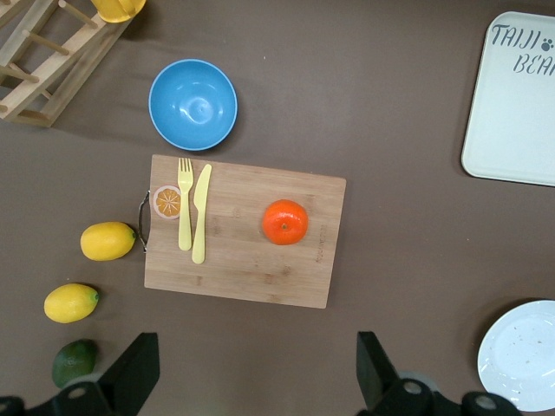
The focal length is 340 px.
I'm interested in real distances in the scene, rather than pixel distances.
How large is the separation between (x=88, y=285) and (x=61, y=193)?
17.1cm

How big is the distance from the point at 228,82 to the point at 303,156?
0.170 metres

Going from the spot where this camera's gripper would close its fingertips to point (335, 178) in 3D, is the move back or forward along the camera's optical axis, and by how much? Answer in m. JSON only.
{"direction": "forward", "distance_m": 0.408}

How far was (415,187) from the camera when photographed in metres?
0.589

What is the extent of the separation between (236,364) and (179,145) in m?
0.417

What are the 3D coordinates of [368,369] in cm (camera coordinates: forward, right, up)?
(12.8, 3.4, -6.1)

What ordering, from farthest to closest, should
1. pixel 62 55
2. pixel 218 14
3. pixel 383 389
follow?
pixel 218 14 → pixel 62 55 → pixel 383 389

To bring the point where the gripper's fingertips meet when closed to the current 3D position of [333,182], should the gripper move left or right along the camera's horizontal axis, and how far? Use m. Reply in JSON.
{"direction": "right", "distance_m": 0.101}

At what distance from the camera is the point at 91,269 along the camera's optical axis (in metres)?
0.604

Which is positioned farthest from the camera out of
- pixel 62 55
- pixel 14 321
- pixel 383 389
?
pixel 14 321

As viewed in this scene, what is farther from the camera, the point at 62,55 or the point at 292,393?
the point at 292,393

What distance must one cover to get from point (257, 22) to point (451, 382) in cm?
75.0

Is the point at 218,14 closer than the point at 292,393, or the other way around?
the point at 218,14

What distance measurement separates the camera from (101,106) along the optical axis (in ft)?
1.831

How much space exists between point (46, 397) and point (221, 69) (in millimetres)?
696

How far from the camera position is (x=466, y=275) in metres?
0.616

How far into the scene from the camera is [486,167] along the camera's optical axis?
0.582m

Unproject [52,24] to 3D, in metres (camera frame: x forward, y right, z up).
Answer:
(0.538, -0.367, 0.302)

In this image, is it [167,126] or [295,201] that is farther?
[295,201]

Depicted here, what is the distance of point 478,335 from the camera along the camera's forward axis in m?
0.636

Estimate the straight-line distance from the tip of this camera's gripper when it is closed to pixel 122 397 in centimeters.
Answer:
6.6

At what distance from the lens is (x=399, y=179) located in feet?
1.924

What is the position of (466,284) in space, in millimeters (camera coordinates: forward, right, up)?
(619, 346, -136)

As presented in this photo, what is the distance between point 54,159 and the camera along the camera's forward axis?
1.875 feet

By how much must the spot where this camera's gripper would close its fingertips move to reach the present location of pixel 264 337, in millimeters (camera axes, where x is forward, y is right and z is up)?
(465, -19, -174)

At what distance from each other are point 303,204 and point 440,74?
31.7cm

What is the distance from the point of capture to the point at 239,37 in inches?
21.46
